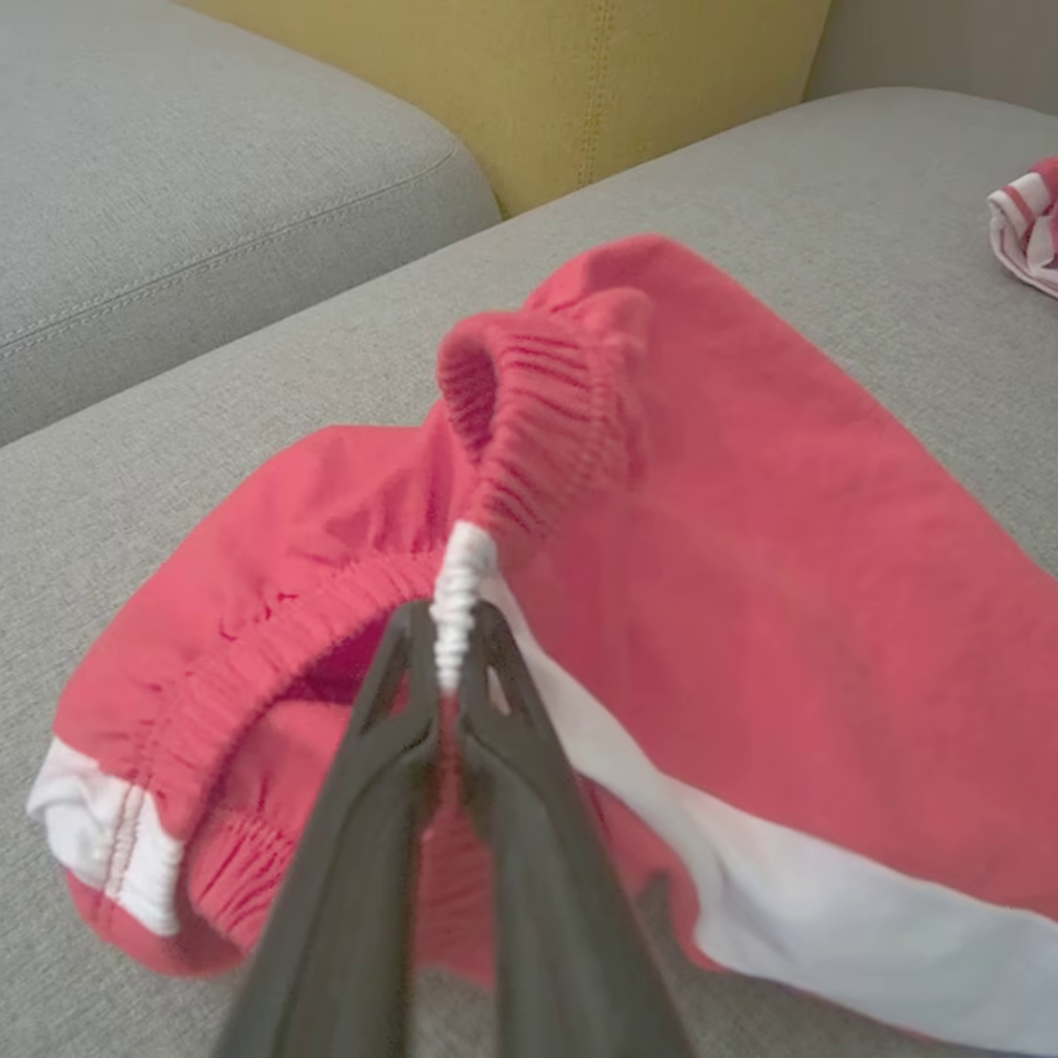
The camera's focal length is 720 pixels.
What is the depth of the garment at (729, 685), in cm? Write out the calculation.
Actual span ~ 12.9 cm
Opposite edges: (703, 962), (766, 309)
Span in the image = sqrt((766 - 703)**2 + (962 - 309)**2) = 656 px
Depth = focal length * actual span / span in the image = 720 * 12.9 / 656 = 14.2 cm
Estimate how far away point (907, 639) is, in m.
0.151
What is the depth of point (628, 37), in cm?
48.8
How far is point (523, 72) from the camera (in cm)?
52.6
